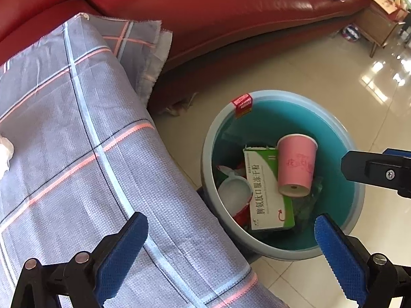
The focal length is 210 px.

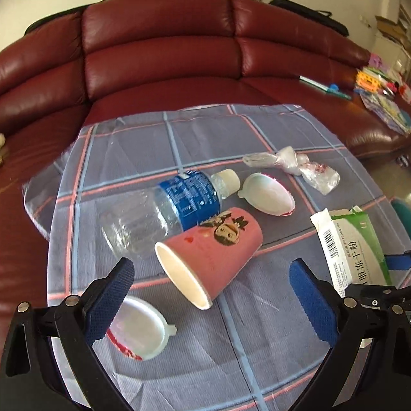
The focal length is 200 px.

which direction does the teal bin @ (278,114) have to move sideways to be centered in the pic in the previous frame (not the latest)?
Left.
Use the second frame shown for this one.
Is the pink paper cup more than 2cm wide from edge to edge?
Yes.
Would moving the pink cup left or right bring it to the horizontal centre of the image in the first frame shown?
Left.
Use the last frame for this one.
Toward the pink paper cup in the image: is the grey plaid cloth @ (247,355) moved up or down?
Up.
